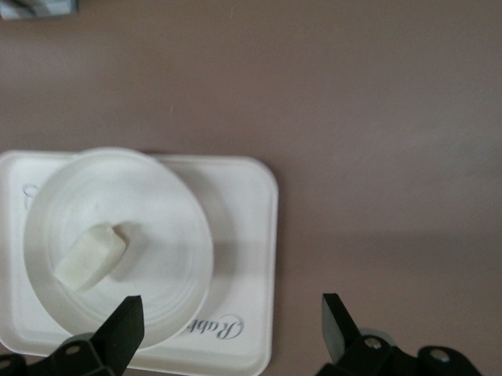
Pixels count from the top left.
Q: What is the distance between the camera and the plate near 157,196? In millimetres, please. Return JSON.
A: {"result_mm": 305}
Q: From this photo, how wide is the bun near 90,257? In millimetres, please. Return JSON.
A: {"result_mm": 41}
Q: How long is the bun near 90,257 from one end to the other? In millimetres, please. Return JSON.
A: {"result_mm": 65}
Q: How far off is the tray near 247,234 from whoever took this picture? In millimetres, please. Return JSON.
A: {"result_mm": 296}
